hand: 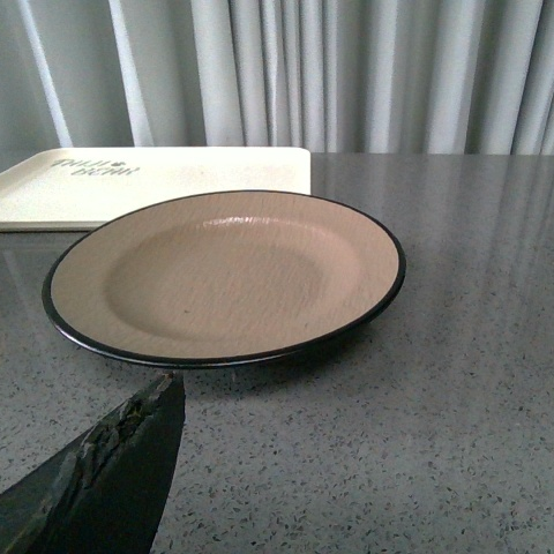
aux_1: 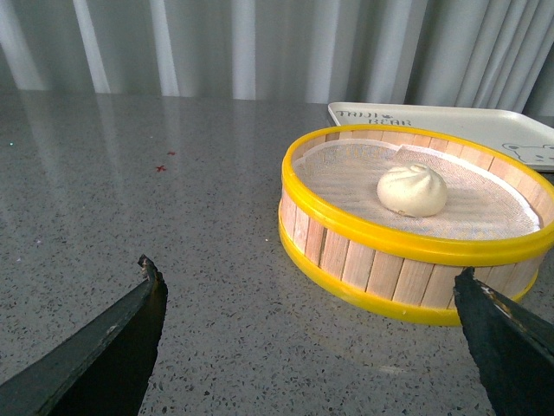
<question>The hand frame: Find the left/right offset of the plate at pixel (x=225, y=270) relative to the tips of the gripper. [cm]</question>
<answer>left 8.1</answer>
